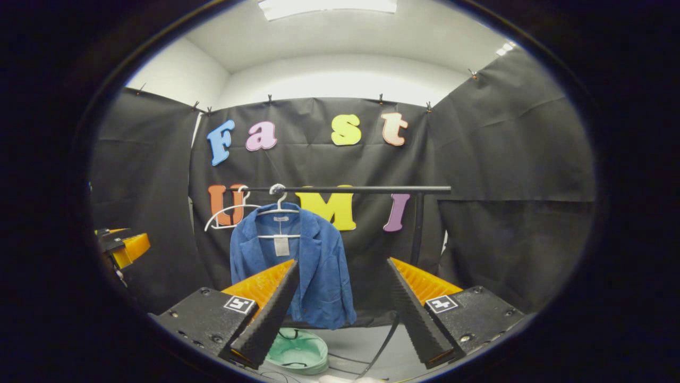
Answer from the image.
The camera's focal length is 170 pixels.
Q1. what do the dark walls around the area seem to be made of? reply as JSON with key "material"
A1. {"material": "fabric"}

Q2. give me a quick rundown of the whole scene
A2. A blue jacket hangs from a dark clothes rail in front of black cloth walls decorated with colourful letters. The gripper's two orange and black jaws reach in from the bottom, and a pale green basin sits on the floor below. Another orange and black piece is partly visible at the left.

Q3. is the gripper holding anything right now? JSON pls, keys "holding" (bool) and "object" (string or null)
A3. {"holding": false, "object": null}

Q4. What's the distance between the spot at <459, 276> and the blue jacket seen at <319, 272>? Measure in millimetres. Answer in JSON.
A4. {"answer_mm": 910}

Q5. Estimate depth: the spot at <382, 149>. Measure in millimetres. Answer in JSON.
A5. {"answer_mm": 1077}

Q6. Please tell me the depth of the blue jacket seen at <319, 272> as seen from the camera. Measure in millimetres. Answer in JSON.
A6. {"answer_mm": 544}

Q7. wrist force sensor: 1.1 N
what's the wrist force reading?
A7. The wrist force sensor reads 1.1 N.

